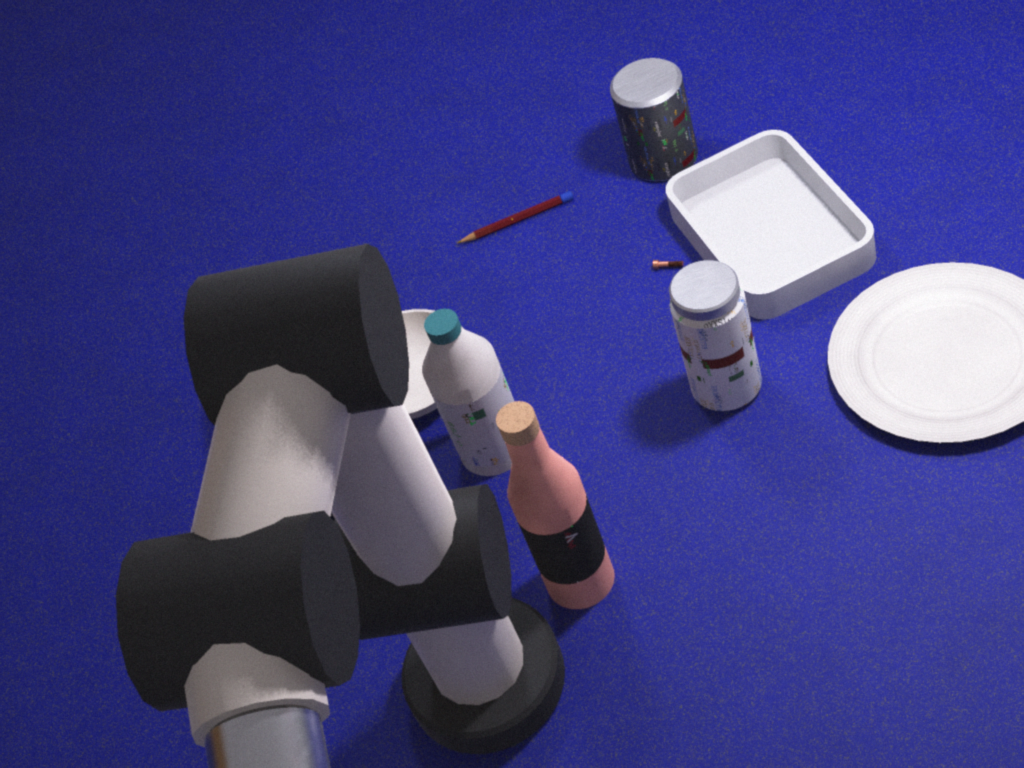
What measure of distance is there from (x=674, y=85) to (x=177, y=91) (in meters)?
0.71

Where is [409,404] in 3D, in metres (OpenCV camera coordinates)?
(-0.100, 0.020, 1.531)

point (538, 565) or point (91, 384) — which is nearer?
point (538, 565)

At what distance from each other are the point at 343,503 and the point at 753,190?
712mm

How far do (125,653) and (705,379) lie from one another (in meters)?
0.67

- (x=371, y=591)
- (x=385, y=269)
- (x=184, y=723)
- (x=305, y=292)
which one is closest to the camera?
(x=305, y=292)

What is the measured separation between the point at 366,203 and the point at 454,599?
717mm

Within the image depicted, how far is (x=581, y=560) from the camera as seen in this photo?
129.0cm

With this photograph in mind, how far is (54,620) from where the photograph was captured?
1.48 m

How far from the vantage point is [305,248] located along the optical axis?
1719mm

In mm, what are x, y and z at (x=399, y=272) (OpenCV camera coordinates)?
(-119, -118, 1658)

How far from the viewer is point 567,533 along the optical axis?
1.26 metres

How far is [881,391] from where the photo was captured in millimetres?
1395

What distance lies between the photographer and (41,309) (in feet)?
5.79

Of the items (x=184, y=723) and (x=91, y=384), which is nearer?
(x=184, y=723)

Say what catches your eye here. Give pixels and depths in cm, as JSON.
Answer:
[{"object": "pencil", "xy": [519, 217], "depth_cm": 165.4}, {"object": "bottle", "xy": [554, 513], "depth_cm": 123.6}]

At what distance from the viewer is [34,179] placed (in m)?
1.92

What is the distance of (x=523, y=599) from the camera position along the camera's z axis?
1.36m
